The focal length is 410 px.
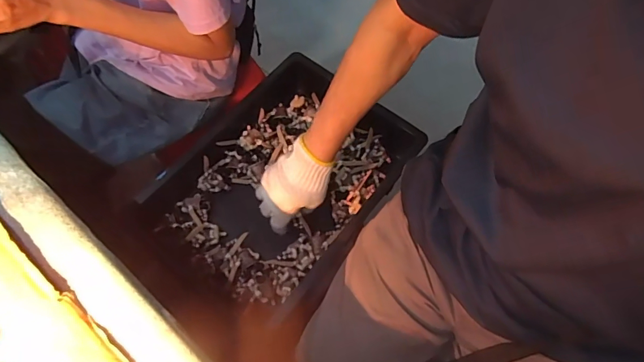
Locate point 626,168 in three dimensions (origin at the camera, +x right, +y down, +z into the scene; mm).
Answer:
(174, -7, 232)

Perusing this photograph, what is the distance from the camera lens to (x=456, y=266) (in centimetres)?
46.8

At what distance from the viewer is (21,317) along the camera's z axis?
366 millimetres

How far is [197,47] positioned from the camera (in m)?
0.59

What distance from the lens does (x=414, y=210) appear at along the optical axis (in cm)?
51.2

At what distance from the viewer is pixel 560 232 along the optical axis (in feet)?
1.02

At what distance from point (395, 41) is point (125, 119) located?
0.48 metres

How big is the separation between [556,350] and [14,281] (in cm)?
54.3

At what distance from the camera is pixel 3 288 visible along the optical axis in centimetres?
37.7

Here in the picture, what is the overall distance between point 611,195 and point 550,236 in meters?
0.08

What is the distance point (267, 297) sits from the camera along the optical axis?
0.66 meters

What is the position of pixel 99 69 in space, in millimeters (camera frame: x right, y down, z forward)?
(-381, -191, 697)

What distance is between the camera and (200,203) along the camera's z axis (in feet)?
2.39

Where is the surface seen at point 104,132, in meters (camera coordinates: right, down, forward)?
(-0.370, -0.082, 0.692)

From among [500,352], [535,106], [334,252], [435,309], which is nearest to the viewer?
[535,106]

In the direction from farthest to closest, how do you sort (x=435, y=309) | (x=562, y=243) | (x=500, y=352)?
(x=435, y=309) > (x=500, y=352) > (x=562, y=243)

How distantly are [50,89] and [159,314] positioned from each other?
0.52 m

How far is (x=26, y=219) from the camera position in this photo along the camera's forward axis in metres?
0.41

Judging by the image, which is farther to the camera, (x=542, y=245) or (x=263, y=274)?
(x=263, y=274)

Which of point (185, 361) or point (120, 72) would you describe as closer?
point (185, 361)

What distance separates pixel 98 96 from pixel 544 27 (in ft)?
2.18

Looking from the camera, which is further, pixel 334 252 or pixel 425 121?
pixel 425 121

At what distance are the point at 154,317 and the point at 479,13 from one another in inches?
15.49
